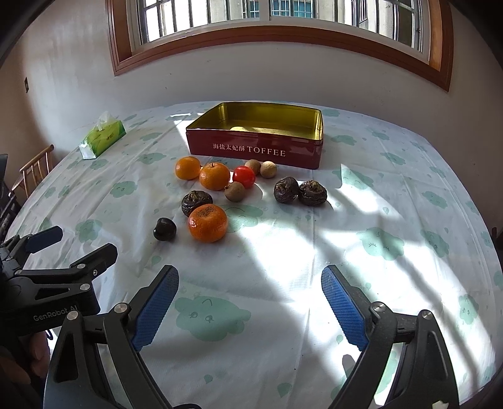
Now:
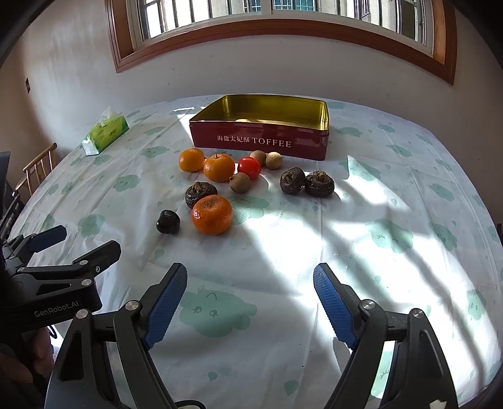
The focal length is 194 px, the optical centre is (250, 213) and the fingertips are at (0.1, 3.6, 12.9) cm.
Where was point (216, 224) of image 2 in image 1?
[212, 232]
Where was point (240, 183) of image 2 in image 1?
[235, 192]
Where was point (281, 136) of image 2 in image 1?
[276, 145]
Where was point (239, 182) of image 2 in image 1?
[234, 191]
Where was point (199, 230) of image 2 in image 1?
[195, 237]
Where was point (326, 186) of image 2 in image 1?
[318, 195]
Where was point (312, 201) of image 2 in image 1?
[305, 210]
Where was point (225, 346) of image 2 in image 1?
[220, 350]
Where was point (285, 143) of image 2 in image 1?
[279, 152]
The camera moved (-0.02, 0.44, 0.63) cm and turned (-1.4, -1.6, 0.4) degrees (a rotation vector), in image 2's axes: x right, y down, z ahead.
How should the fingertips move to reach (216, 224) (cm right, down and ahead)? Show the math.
Same point in image 1: (212, 232)
Lens distortion: small
Without the rotation = (212, 232) rotated by (1.4, 1.6, -0.4) degrees = (218, 227)
Parallax in y = 227 - 224 = 3 px, too small to triangulate
Depth: about 18.5 cm
Right of the camera = (x - centre x) * depth / focal length = (216 - 250) * 18.5 / 194 = -3.2 cm
Down from the camera = (y - centre y) * depth / focal length = (224 - 213) * 18.5 / 194 = 1.0 cm
Offset = (right, down, depth) - fingertips = (-3.2, 1.0, 18.5) - (0.1, 3.6, 12.9) = (-3.3, -2.6, 5.6) cm
If I closed now, would that point be between the fingertips? no
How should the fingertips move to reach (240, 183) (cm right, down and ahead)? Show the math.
Same point in image 1: (235, 192)
Lens distortion: small
Without the rotation = (235, 192) rotated by (1.4, 1.6, -0.4) degrees = (240, 187)
Parallax in y = 187 - 183 = 4 px, too small to triangulate
Depth: about 22.7 cm
Right of the camera = (x - centre x) * depth / focal length = (240 - 250) * 22.7 / 194 = -1.2 cm
Down from the camera = (y - centre y) * depth / focal length = (183 - 213) * 22.7 / 194 = -3.5 cm
Offset = (right, down, depth) - fingertips = (-1.2, -3.5, 22.7) - (0.1, 3.6, 12.9) = (-1.3, -7.1, 9.8) cm
If I closed now, would that point be between the fingertips? no
